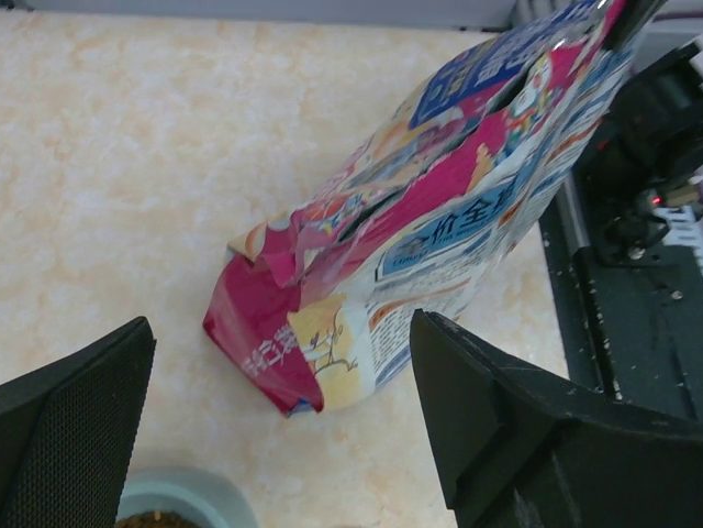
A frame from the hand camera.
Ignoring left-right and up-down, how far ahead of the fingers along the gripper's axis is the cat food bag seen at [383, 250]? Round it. approx. 0.04m
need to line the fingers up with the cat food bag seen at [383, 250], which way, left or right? right
